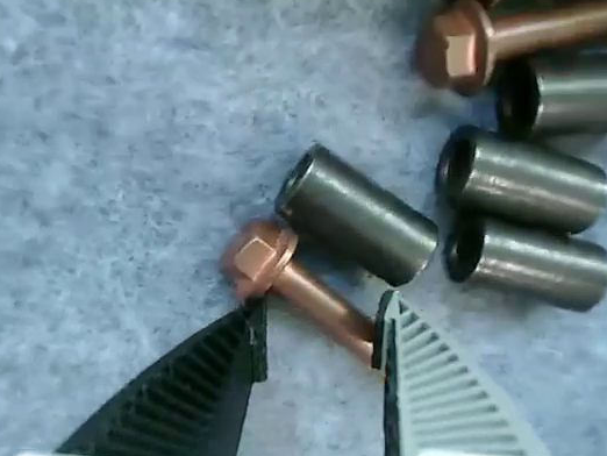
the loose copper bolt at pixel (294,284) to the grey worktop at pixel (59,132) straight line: 5.7 centimetres.
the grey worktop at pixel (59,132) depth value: 10.4 centimetres.
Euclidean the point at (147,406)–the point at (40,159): 5.3 centimetres.
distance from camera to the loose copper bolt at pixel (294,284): 11.4 centimetres.
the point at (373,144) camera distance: 11.4 centimetres.
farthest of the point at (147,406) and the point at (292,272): The point at (292,272).
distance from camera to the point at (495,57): 10.8 centimetres.
